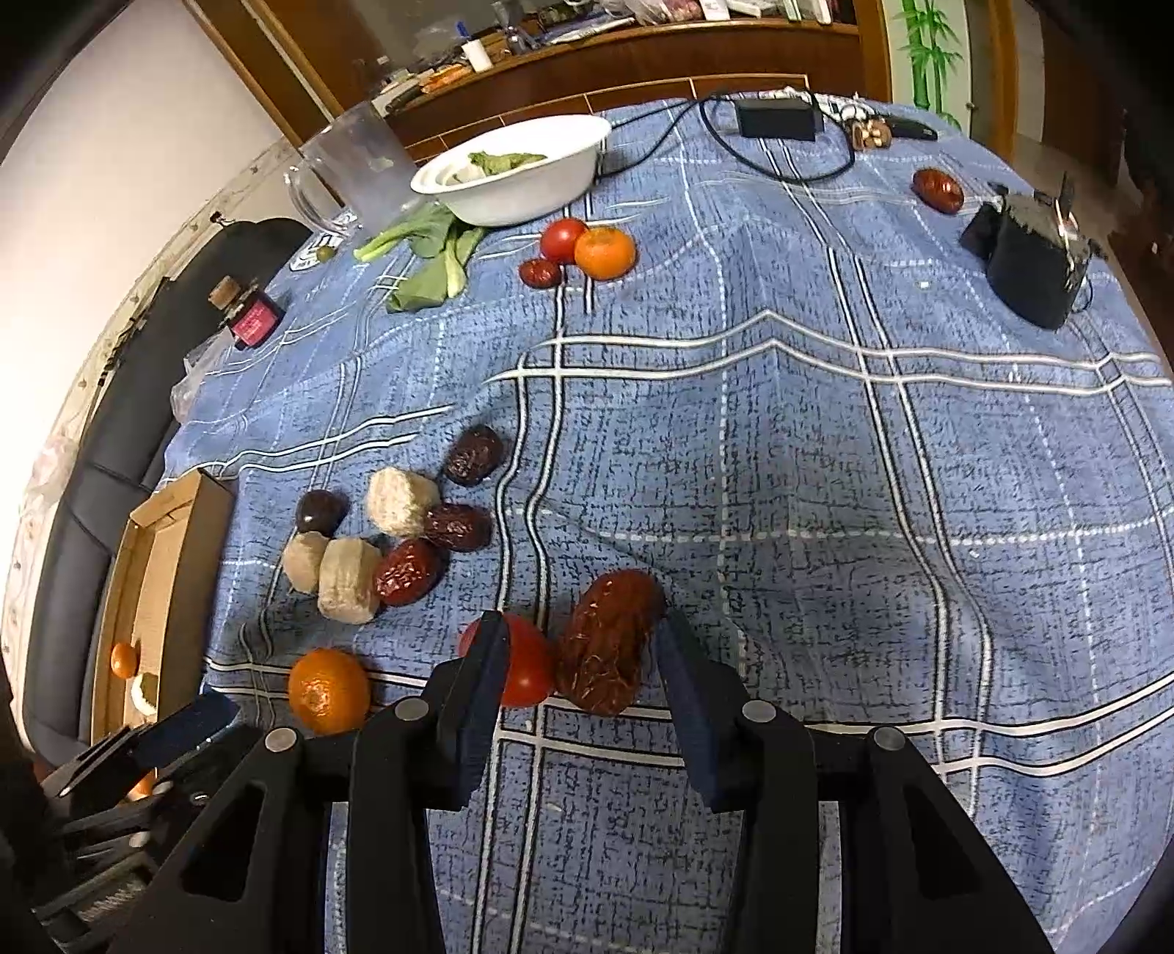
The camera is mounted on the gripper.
Q: In the OpenGL convention, where the camera looks down the negative z axis, which object has a z value nearer to zero, the plastic jug or the red tomato @ [524, 660]?
A: The red tomato
Q: If a marble started at the plastic jug and rolled straight toward the left edge of the photo, would it cross the photo's centre line?
A: No
Q: First claim: the red tomato @ [524, 660] is closer to the camera than the plastic jug. Second claim: the plastic jug is closer to the camera than the red tomato @ [524, 660]. Which should be rejected, the second claim or the first claim?
A: The second claim
Q: Would cropping away the left half of this picture keep the plastic jug in view?
A: No
